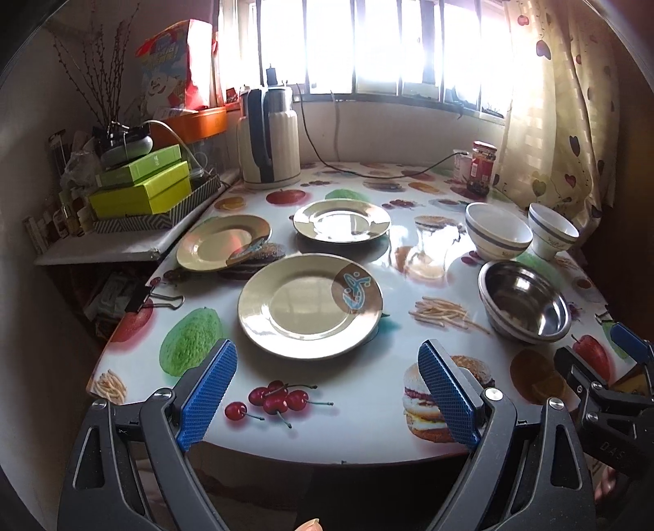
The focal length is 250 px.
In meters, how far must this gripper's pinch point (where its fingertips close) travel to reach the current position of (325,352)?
0.082

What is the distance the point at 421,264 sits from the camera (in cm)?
31.5

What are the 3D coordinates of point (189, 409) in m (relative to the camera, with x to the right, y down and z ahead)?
(-0.044, 0.044, 0.064)

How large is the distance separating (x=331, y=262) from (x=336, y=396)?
0.534 feet

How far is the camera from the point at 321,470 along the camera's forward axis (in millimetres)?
143

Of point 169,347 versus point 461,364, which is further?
point 169,347

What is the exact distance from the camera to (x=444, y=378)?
81 mm

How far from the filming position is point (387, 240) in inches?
14.21

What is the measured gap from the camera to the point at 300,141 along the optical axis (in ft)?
2.309

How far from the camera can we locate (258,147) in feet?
1.424

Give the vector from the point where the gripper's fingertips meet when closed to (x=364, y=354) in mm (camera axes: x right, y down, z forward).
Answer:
(36, 38, 86)

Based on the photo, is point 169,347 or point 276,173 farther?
point 276,173

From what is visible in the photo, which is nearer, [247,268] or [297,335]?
[297,335]

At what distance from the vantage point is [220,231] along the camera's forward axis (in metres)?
0.381

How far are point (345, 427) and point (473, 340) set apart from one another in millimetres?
154

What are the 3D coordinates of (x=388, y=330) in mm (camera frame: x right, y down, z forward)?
(63, 56, 237)

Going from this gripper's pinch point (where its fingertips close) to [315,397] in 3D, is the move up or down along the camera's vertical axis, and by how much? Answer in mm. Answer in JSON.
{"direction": "down", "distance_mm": 65}

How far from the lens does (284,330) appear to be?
0.775 feet

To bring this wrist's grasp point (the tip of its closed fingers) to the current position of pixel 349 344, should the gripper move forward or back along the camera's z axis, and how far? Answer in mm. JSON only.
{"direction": "forward", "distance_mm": 81}

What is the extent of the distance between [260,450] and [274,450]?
0.035 ft

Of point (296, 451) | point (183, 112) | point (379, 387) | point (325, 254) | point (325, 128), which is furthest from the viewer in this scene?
point (325, 128)

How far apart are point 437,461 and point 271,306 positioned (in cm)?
21.9

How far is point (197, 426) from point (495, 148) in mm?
705

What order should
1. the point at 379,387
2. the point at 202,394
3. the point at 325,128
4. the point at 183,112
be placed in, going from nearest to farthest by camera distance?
the point at 202,394
the point at 379,387
the point at 183,112
the point at 325,128

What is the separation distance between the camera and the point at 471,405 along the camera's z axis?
0.205ft

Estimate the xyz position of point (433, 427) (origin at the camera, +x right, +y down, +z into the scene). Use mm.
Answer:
(85, 120, 156)

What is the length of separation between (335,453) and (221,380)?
115mm
